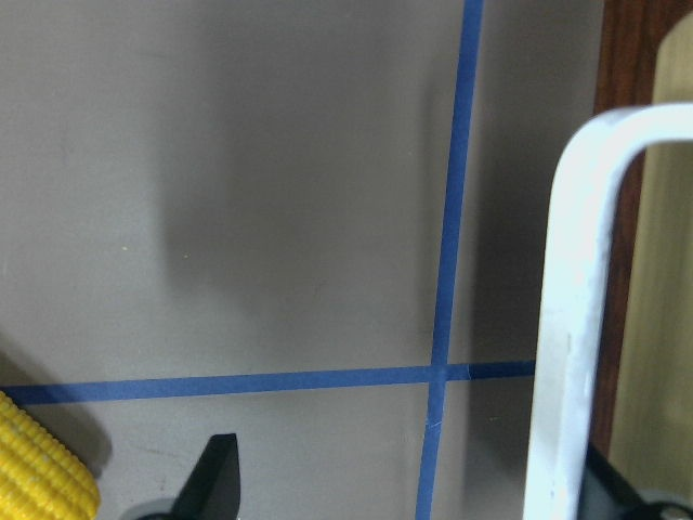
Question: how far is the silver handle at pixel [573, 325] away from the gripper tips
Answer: Around 2.7 inches

